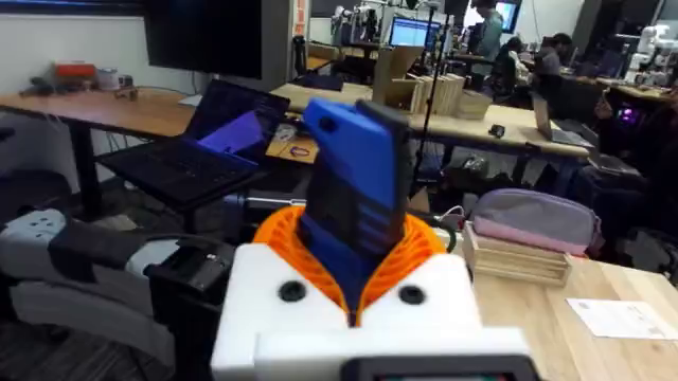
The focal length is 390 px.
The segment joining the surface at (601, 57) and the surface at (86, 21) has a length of 5.65 metres.
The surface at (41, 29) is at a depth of 1.80 metres.
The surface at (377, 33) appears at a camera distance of 3.63 metres.
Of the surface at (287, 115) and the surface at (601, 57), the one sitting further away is the surface at (601, 57).
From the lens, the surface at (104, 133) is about 2.26 metres away.
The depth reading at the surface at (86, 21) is 2.01 metres.
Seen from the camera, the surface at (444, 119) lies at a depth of 2.29 metres.
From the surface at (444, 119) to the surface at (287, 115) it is 1.01 metres.
